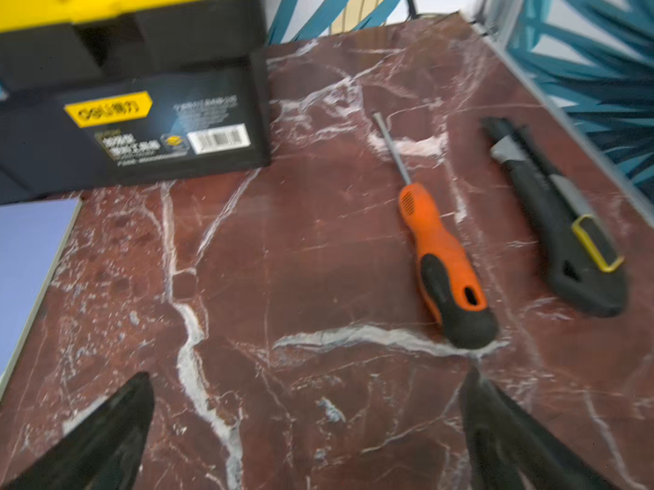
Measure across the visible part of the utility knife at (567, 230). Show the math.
True size ≈ 13.8 cm
Endpoints: (523, 127), (605, 317)
Size in the image = √((605 − 523)² + (317 − 127)²) = 207 px
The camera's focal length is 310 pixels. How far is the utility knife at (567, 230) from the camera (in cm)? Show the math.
Depth = focal length × true size / size in the image = 310 × 13.8 / 207 = 20.7 cm
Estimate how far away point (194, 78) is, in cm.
18.9
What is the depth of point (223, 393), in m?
0.173
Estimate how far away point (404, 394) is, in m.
0.164
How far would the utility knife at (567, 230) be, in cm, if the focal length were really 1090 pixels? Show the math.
Depth = focal length × true size / size in the image = 1090 × 13.8 / 207 = 72.7 cm
